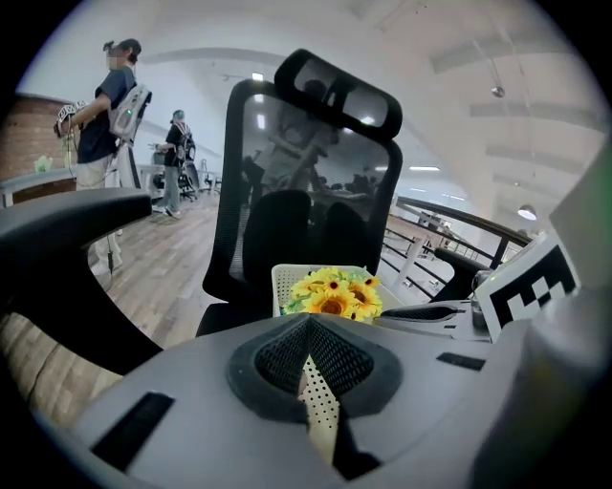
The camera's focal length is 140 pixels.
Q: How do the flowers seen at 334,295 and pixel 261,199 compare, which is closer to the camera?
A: The flowers seen at 334,295.
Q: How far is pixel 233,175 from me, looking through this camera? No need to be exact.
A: About 0.26 meters.
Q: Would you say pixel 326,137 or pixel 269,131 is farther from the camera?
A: Pixel 326,137.
